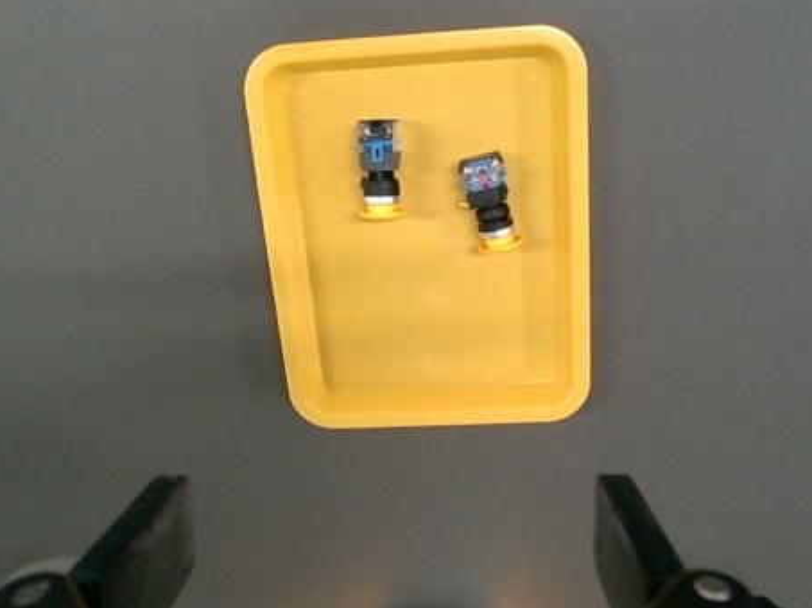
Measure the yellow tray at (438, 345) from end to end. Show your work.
True span ≈ 33.5 cm
Edges: (414, 35), (428, 426)
Span in pixels = √((428 − 414)² + (426 − 35)²) = 391 px
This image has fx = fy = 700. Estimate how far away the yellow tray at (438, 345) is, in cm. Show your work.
Distance = focal length × true span / span in pixels = 700 × 33.5 / 391 = 60.0 cm
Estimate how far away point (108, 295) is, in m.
0.636
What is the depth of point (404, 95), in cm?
56.5
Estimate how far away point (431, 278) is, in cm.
60.9
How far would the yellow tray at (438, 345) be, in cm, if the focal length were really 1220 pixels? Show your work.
Distance = focal length × true span / span in pixels = 1220 × 33.5 / 391 = 104.5 cm
